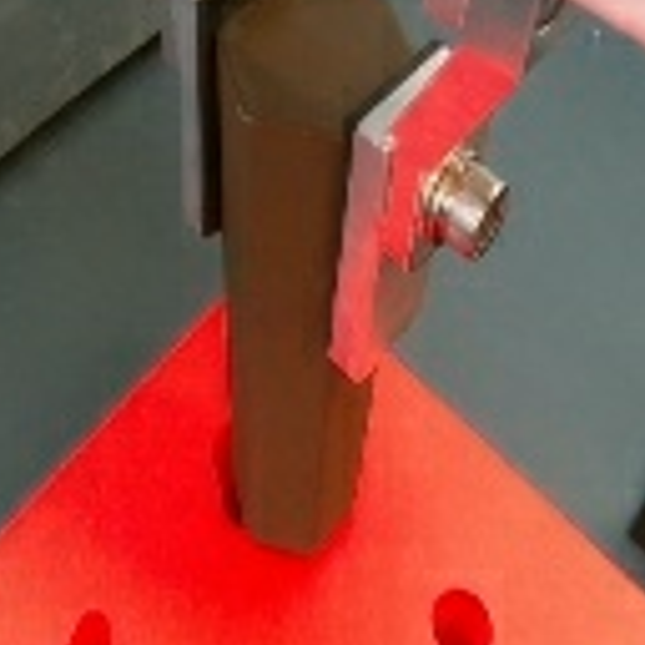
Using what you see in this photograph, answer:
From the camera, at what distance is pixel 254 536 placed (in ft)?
0.613

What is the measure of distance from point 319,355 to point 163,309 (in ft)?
0.520

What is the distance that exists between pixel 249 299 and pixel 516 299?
192 millimetres

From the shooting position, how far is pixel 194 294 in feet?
0.972

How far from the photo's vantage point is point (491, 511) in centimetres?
21.1

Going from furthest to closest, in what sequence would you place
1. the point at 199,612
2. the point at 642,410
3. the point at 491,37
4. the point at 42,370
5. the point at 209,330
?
the point at 642,410, the point at 42,370, the point at 209,330, the point at 199,612, the point at 491,37

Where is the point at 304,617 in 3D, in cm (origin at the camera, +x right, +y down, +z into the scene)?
(-0.4, 5.4, 19.0)

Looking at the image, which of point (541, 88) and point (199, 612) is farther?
point (541, 88)

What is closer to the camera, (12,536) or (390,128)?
(390,128)

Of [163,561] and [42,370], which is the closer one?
[163,561]

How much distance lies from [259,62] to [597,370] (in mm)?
213

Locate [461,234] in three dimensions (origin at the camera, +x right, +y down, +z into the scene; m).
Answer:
(0.019, -0.009, 0.114)

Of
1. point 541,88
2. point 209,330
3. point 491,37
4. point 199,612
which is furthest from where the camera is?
point 541,88

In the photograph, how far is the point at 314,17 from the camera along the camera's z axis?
0.131 meters

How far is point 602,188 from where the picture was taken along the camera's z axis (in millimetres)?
347

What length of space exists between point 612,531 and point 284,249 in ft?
0.597

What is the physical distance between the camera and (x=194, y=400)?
0.712 feet

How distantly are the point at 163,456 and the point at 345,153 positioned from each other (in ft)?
0.359

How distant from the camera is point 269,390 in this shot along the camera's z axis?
0.502 ft

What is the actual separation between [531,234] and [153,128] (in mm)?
159

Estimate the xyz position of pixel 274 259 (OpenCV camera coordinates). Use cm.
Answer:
(-0.8, -0.8, 13.4)

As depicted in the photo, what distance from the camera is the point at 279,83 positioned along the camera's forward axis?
12.1 centimetres

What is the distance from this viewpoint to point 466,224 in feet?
0.371
